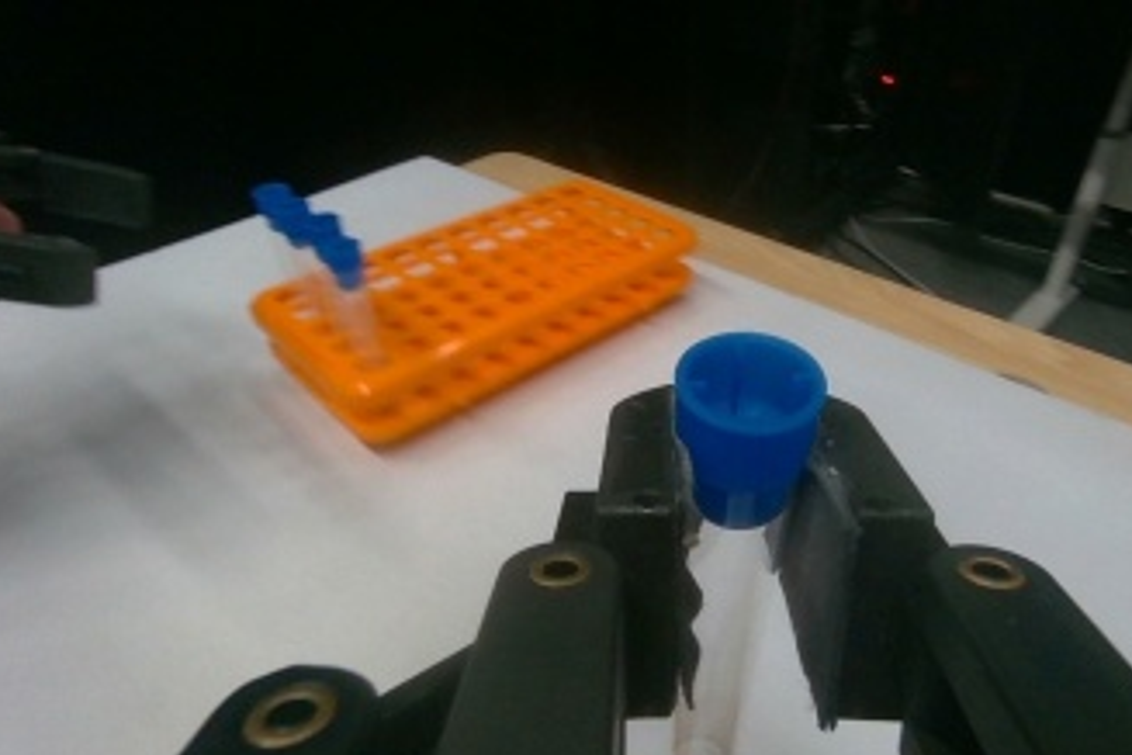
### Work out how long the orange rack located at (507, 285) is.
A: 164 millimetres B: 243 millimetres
B

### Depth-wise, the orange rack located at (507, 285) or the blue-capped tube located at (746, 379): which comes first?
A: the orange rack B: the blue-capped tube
B

